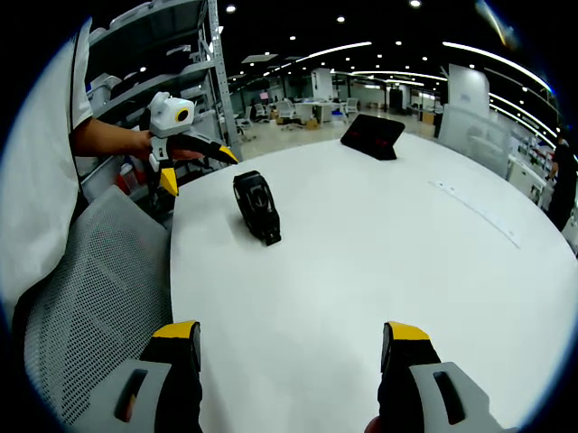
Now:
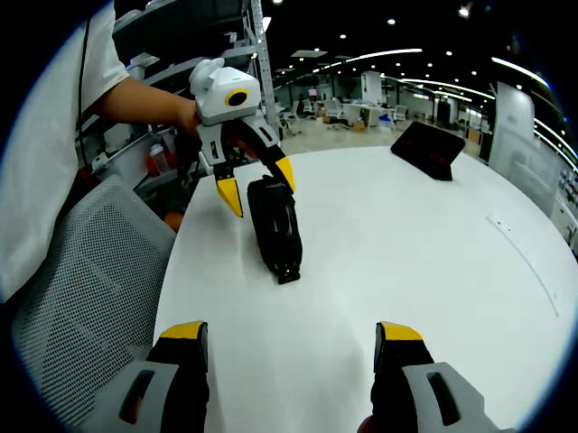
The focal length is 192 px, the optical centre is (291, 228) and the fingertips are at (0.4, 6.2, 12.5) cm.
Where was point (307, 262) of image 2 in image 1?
[284, 229]
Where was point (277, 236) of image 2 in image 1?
[262, 210]
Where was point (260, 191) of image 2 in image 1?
[242, 182]
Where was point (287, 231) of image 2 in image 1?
[267, 206]
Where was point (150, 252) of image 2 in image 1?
[151, 250]
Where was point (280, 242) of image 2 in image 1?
[263, 215]
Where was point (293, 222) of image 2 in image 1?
[270, 199]
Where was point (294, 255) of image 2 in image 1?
[274, 223]
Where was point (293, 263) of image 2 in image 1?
[274, 229]
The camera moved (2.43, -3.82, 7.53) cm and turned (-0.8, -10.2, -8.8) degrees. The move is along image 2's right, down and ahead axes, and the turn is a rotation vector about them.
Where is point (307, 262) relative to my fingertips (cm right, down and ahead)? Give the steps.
Match in image 1: (284, 229)
Lens distortion: small
Without the rotation = (284, 229) rotated by (0.8, 10.2, 8.8) degrees = (318, 228)
Shift in y = 228 - 262 = -34 px
Pixels from centre = 228 - 228 = 0 px
Depth = (focal length * move down - pixels from centre * move ahead) / shift = (192 * (-3.82) - 0 * 7.53) / (-34) = (-733.44 - 0) / (-34) = -733.44 / (-34) = 21.6 cm
Right of the camera = (x - centre x) * depth / focal length = (307 - 291) * 21.6 / 192 = 1.8 cm
Down from the camera = (y - centre y) * depth / focal length = (262 - 228) * 21.6 / 192 = 3.8 cm
From the fingertips = (right, down, depth) - fingertips = (1.8, 3.8, 21.6) - (0.4, 6.2, 12.5) = (1.4, -2.4, 9.1) cm
Between the fingers? no
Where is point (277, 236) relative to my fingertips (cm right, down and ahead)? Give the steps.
Match in image 1: (262, 210)
Lens distortion: small
Without the rotation = (262, 210) rotated by (0.8, 10.2, 8.8) degrees = (300, 206)
Shift in y = 206 - 236 = -30 px
Pixels from centre = 206 - 228 = -22 px
Depth = (focal length * move down - pixels from centre * move ahead) / shift = (192 * (-3.82) - (-22) * 7.53) / (-30) = (-733.44 - (-165.66)) / (-30) = -567.78 / (-30) = 18.9 cm
Right of the camera = (x - centre x) * depth / focal length = (277 - 291) * 18.9 / 192 = -1.4 cm
Down from the camera = (y - centre y) * depth / focal length = (236 - 228) * 18.9 / 192 = 0.8 cm
From the fingertips = (right, down, depth) - fingertips = (-1.4, 0.8, 18.9) - (0.4, 6.2, 12.5) = (-1.8, -5.4, 6.4) cm
Between the fingers? no
